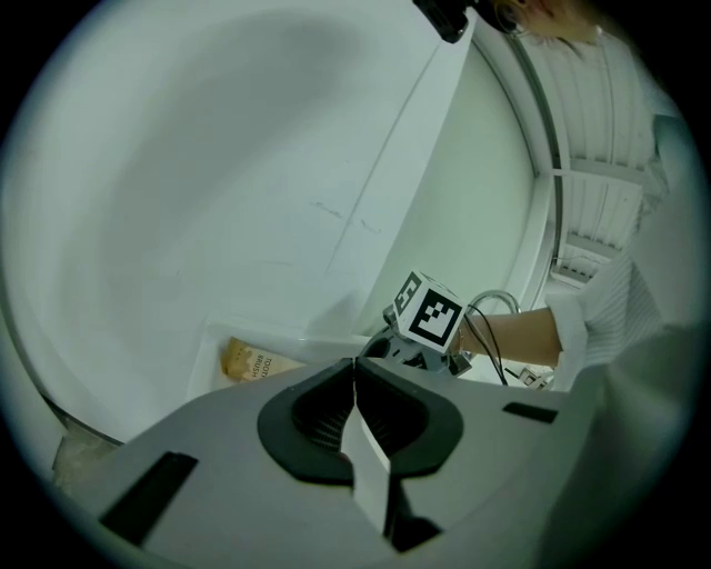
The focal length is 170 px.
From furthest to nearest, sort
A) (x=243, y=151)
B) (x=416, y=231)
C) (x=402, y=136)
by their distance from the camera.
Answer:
(x=416, y=231) > (x=402, y=136) > (x=243, y=151)

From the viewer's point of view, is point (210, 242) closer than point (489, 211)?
Yes

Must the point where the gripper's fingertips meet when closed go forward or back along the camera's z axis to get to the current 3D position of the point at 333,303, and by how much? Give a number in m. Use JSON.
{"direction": "forward", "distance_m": 0.165}

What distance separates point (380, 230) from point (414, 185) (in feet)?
0.361

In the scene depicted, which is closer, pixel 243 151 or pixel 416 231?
pixel 243 151

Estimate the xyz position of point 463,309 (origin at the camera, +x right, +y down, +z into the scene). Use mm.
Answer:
(122, 31, 168)

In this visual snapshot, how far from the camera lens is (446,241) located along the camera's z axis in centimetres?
58.4

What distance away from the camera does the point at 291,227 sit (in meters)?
0.208

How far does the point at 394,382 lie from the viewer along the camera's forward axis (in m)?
0.074

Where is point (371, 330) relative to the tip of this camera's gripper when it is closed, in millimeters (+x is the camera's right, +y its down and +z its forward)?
(47, 110, 435)

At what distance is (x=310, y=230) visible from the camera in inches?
8.65

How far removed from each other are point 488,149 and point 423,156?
73.6cm

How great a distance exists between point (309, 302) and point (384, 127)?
30.7cm

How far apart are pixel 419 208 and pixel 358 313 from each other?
38.8 centimetres

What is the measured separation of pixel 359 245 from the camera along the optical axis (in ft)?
0.848

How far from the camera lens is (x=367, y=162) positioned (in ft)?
0.720

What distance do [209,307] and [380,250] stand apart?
0.904ft

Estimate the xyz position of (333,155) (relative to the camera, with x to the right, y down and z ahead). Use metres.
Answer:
(-0.029, -0.174, 0.197)

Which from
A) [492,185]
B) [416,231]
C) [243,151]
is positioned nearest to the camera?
[243,151]

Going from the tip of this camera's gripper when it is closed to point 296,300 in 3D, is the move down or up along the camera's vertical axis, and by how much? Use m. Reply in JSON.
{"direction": "up", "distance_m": 0.025}

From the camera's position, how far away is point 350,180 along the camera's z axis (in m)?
0.219

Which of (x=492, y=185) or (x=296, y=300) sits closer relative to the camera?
(x=296, y=300)

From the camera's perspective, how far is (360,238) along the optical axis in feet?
0.838

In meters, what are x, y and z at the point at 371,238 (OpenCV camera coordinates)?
(0.027, -0.070, 0.263)

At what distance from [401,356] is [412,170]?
298 mm

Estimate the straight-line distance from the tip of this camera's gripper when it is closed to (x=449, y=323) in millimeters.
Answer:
112

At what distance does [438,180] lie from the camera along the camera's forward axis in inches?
18.76
